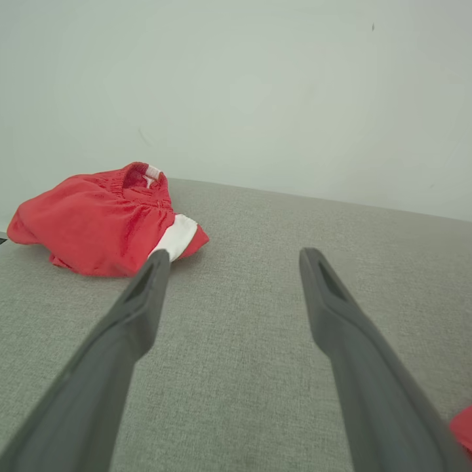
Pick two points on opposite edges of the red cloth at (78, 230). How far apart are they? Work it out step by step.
Real size ≈ 14.2 cm
Opposite edges: (21, 243), (172, 210)
Size in pixels = √((172 − 21)² + (243 − 210)²) = 155 px
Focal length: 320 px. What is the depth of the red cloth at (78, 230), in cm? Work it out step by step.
Depth = focal length × real size / size in pixels = 320 × 14.2 / 155 = 29.3 cm
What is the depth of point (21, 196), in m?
0.742
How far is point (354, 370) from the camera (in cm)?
6.9
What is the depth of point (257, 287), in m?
0.277
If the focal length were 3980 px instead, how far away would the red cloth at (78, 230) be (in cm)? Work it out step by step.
Depth = focal length × real size / size in pixels = 3980 × 14.2 / 155 = 364.6 cm
